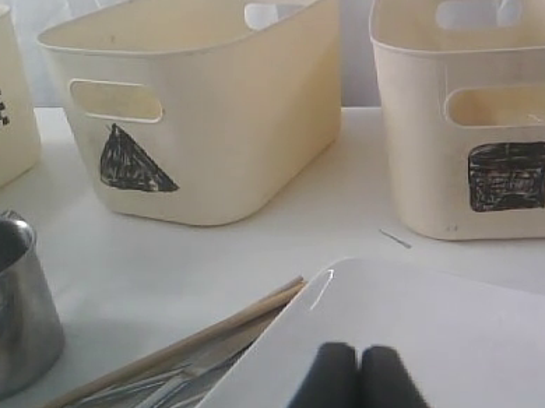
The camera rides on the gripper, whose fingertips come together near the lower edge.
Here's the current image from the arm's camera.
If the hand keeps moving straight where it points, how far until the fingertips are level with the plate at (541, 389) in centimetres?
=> 18.6 cm
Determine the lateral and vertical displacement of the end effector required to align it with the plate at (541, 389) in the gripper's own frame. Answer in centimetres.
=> Right 9.4 cm, down 13.1 cm
